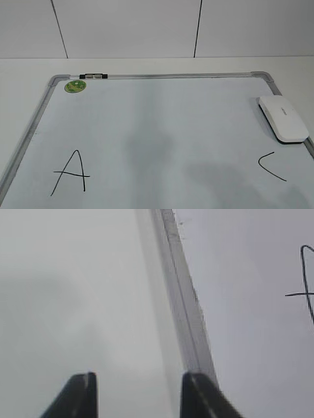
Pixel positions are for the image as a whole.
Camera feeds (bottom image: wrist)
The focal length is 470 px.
How far in the gripper's pointing direction does the board seen at 246,211 lie beyond the fingertips? No need to be exact. -> around 292 millimeters
what sideways move puts the gripper in line with the board seen at 246,211? No need to be exact. -> 91 millimeters to the right
